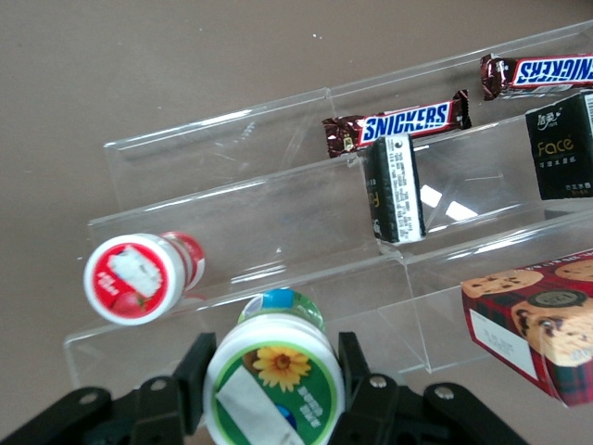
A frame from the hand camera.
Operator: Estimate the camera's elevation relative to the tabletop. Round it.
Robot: about 0.38 m
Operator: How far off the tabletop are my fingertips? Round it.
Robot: about 0.23 m
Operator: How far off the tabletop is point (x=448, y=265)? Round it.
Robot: about 0.14 m
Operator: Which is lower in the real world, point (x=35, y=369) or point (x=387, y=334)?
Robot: point (x=35, y=369)
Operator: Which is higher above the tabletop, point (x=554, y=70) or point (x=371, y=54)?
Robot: point (x=554, y=70)
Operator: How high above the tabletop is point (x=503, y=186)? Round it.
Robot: about 0.05 m
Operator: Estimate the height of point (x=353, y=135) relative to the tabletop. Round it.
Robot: about 0.04 m
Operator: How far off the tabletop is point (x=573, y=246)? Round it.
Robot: about 0.15 m
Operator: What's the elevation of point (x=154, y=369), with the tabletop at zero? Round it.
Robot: about 0.12 m
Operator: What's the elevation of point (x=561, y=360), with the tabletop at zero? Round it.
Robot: about 0.23 m
